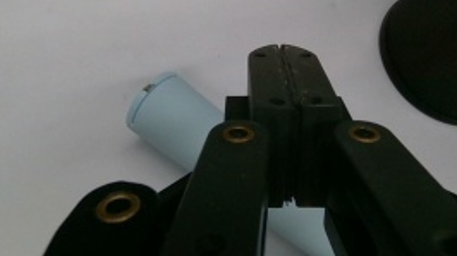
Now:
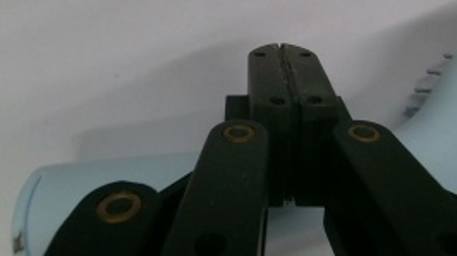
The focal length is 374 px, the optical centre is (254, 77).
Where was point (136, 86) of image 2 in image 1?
hidden
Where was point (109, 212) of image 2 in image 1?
on the gripper
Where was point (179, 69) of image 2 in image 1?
hidden
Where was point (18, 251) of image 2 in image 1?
out of view
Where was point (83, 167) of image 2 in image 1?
out of view
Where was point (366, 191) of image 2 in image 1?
on the gripper
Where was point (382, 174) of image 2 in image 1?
on the gripper
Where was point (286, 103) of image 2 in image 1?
on the gripper
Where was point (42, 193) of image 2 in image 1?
out of view
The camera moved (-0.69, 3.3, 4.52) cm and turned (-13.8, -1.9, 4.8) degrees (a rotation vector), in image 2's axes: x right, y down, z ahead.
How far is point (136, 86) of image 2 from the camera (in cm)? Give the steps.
Same point in image 1: hidden, so can't triangulate
Depth ≈ 12.2 cm
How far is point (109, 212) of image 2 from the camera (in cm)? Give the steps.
Same point in image 1: it moves with the camera, so can't triangulate
Depth ≈ 5.7 cm
